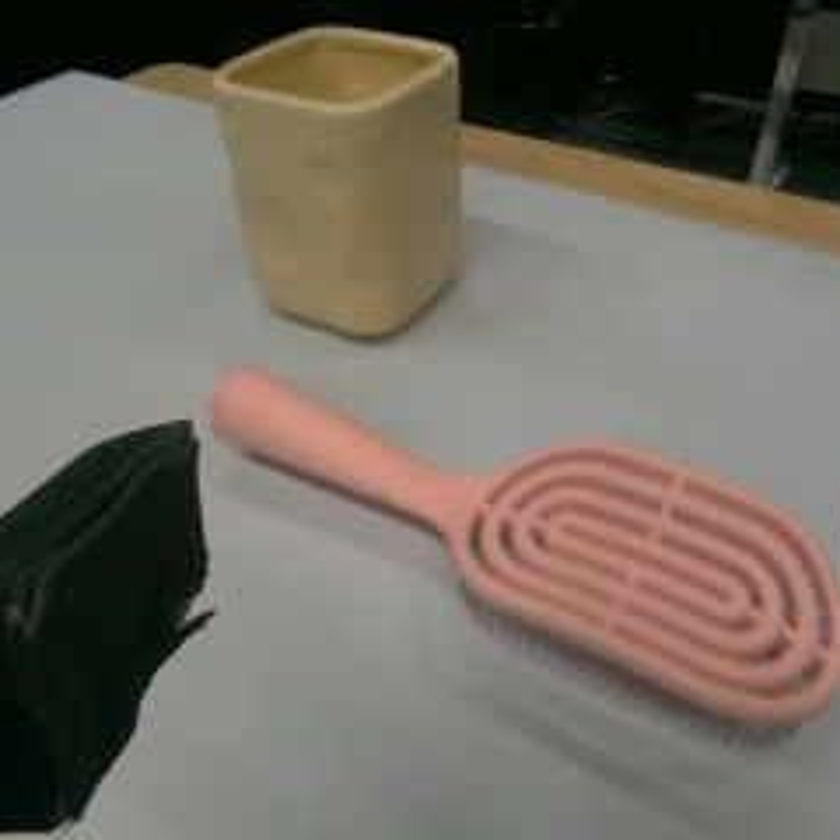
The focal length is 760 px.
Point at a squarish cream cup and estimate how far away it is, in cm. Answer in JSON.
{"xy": [348, 169], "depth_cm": 28.8}
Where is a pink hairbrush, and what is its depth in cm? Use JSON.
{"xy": [586, 533], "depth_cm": 23.3}
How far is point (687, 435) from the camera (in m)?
0.305
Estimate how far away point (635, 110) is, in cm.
204.9
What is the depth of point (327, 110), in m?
0.276
